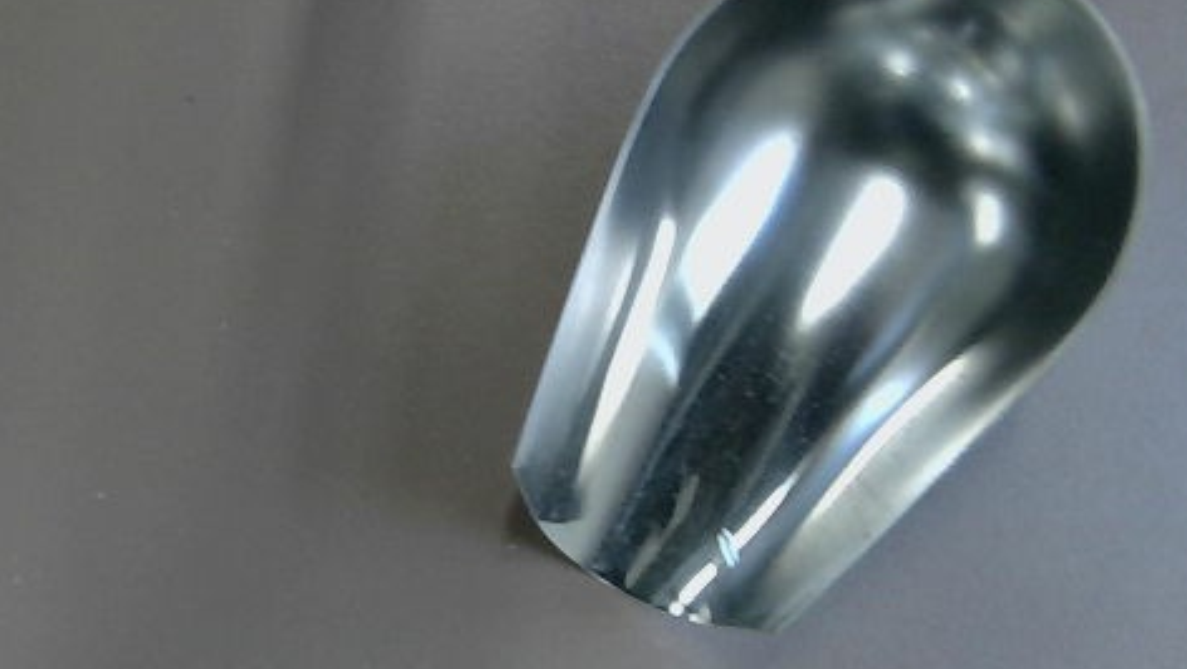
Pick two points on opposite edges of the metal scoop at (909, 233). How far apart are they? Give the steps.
Real size ≈ 9.5 cm
Edge pixels: (645, 101), (1077, 317)
Size in pixels = sqrt((1077 - 645)^2 + (317 - 101)^2) = 483 px
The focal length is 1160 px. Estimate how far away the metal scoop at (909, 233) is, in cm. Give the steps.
Depth = focal length * real size / size in pixels = 1160 * 9.5 / 483 = 22.8 cm
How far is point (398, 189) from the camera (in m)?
0.28
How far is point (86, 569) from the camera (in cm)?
27.8
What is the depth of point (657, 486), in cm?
25.3
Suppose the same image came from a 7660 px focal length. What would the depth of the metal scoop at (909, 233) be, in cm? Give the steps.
Depth = focal length * real size / size in pixels = 7660 * 9.5 / 483 = 150.7 cm
